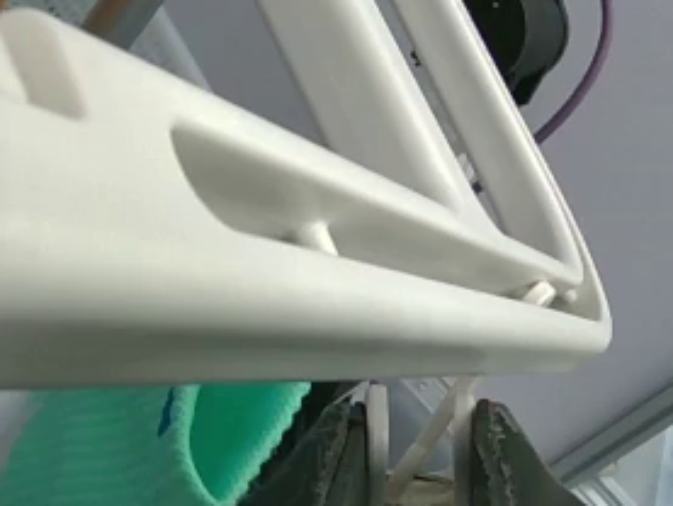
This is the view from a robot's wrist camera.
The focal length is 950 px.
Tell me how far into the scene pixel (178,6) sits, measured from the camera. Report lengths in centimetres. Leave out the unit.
94.5

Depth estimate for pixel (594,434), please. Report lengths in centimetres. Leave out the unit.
91.1

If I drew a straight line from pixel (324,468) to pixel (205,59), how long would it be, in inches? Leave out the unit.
34.4

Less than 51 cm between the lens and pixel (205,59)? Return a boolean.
false

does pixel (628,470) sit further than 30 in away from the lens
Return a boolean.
true

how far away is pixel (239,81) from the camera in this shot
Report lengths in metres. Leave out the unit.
0.948

